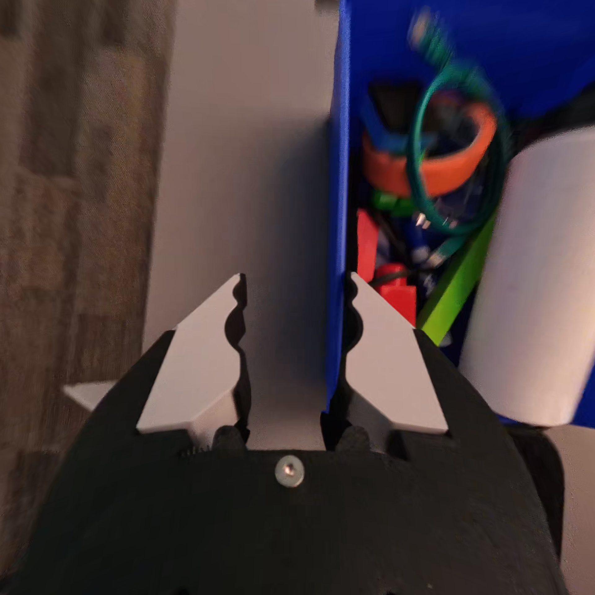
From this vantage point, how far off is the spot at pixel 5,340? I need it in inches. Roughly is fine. 36 in
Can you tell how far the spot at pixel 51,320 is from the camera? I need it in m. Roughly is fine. 0.92 m
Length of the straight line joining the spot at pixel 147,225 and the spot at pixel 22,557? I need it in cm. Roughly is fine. 128 cm
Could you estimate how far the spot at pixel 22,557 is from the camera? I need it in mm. 896 mm
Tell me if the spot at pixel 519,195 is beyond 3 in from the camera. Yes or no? Yes
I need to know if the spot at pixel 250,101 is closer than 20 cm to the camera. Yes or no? No
